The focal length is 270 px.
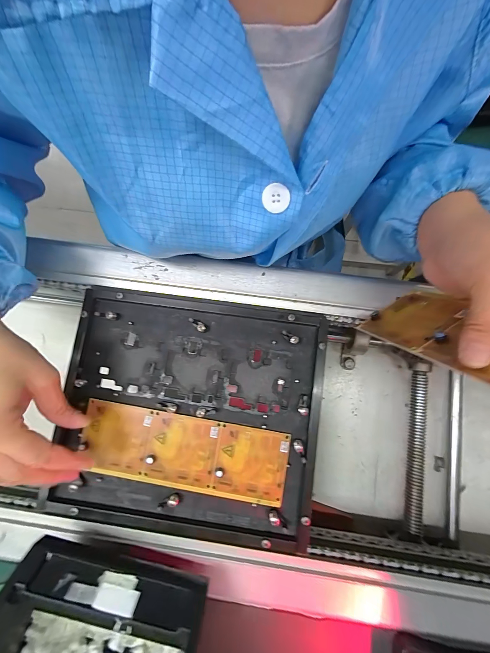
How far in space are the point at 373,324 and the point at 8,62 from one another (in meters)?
0.302

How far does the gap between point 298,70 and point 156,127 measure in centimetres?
9.2

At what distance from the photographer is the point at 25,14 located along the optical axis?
11.1 cm

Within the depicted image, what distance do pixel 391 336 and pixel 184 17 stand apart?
245 mm

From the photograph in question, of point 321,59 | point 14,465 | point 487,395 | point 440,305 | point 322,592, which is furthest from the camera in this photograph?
point 487,395

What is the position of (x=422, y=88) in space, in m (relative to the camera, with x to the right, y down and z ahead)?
(0.114, -0.153, 0.175)

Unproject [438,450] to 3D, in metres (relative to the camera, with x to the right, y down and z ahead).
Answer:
(0.265, 0.170, 0.372)

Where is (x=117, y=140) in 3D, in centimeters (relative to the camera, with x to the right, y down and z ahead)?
(-8.1, -11.9, 17.4)

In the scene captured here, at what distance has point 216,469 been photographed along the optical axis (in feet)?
0.905

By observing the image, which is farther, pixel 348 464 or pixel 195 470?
pixel 348 464

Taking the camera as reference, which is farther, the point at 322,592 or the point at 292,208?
the point at 322,592

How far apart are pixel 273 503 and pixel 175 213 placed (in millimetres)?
283

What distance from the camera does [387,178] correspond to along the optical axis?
251 millimetres

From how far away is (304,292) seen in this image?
30.0 cm

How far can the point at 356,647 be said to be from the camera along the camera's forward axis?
0.250 m

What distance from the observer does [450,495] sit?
33.6cm

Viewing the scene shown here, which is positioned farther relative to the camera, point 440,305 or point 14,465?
point 440,305

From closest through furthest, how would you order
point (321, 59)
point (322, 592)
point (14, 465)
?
point (321, 59) < point (14, 465) < point (322, 592)

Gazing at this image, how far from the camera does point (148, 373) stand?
0.982 feet

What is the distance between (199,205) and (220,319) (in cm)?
13.0

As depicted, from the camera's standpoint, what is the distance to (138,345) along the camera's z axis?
306mm

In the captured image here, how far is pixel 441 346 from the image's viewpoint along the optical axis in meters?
0.202

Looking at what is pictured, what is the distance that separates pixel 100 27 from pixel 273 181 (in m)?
0.116
